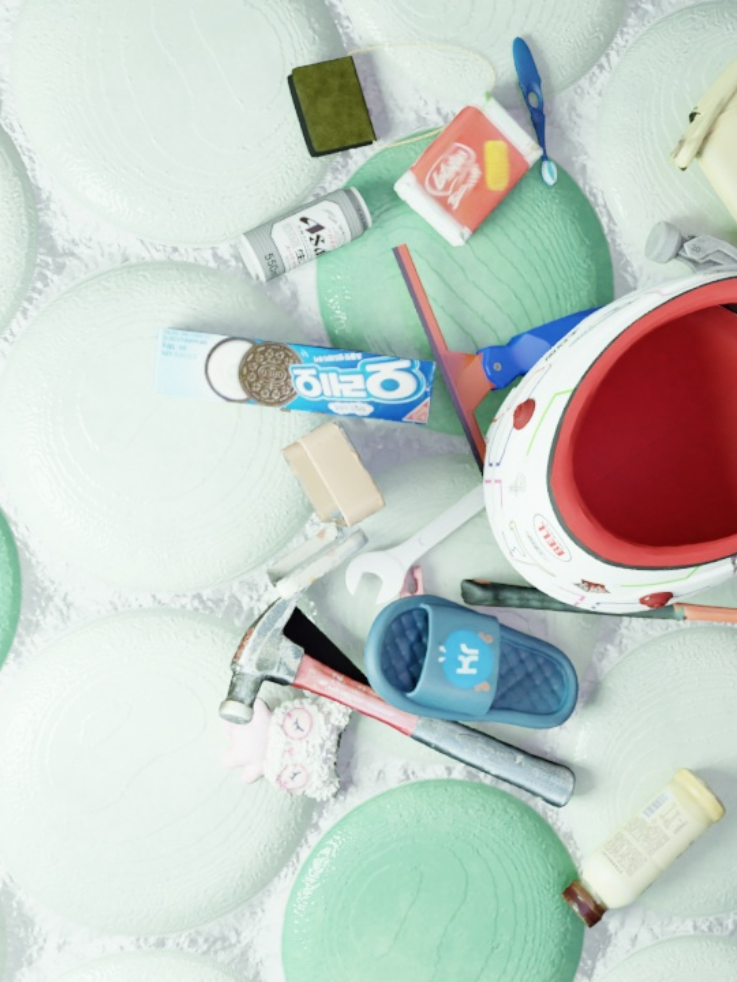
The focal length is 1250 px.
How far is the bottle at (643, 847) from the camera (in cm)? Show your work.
Opposite edges: (574, 912), (707, 785)
Real span ≈ 16.5 cm
Span in the image = √((707 - 574)² + (912 - 785)²) = 184 px
Depth = focal length × real span / span in the image = 1250 × 16.5 / 184 = 112.1 cm
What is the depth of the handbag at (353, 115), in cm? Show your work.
Opposite edges: (298, 123), (495, 66)
Real span ≈ 17.5 cm
Span in the image = √((495 - 298)² + (123 - 66)²) = 205 px
Depth = focal length × real span / span in the image = 1250 × 17.5 / 205 = 106.7 cm
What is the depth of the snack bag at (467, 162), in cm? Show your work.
Opposite edges: (515, 119), (425, 221)
Real span ≈ 11.6 cm
Span in the image = √((515 - 425)² + (221 - 119)²) = 136 px
Depth = focal length × real span / span in the image = 1250 × 11.6 / 136 = 106.6 cm
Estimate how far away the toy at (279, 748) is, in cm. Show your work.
Opposite edges: (223, 726), (347, 726)
Real span ≈ 10.4 cm
Span in the image = 347 - 223 = 124 px
Depth = focal length × real span / span in the image = 1250 × 10.4 / 124 = 104.8 cm
